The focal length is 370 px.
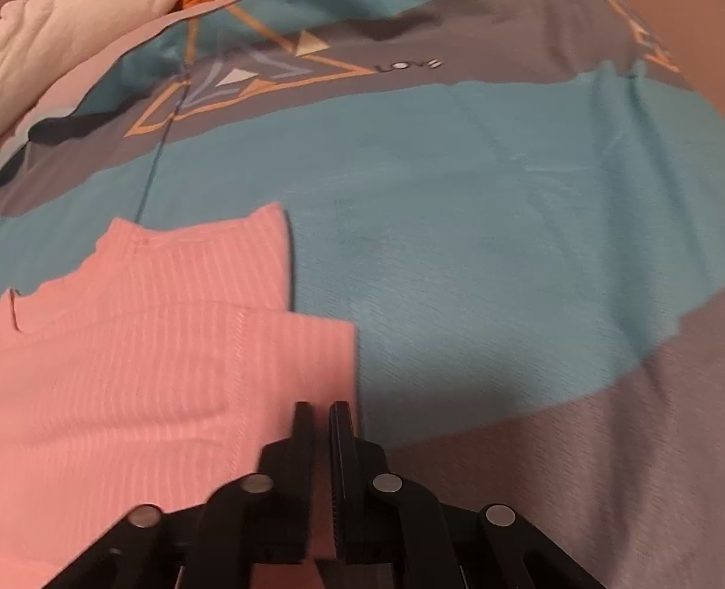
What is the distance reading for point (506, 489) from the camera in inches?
4.07

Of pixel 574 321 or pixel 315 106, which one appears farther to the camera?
pixel 315 106

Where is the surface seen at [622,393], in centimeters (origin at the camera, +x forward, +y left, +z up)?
(11.1, -10.1, -3.5)

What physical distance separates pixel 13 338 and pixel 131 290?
0.116 meters

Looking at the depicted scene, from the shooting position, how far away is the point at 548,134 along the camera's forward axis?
0.208 metres

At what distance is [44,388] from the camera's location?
130 mm

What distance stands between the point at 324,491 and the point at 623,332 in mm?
134

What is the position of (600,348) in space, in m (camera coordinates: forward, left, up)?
(0.126, -0.098, -0.020)

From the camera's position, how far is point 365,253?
6.43 inches

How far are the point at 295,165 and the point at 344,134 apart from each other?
1.62 inches

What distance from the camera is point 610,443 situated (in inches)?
4.05

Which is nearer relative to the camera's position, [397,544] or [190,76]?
[397,544]

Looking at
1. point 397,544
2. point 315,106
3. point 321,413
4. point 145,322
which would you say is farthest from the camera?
point 315,106

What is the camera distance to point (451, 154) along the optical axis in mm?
199

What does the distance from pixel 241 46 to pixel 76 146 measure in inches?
8.46

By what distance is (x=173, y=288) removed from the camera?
149 millimetres

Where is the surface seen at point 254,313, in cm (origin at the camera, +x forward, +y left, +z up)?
(14.1, 4.3, -0.7)

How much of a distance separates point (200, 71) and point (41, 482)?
39.1cm

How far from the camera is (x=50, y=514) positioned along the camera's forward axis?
0.095m

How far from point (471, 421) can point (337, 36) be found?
0.378 meters

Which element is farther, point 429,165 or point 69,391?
point 429,165

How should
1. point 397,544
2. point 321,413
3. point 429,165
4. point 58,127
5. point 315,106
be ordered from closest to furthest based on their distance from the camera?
point 397,544 < point 321,413 < point 429,165 < point 315,106 < point 58,127

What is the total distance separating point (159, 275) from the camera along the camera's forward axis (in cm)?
15.4
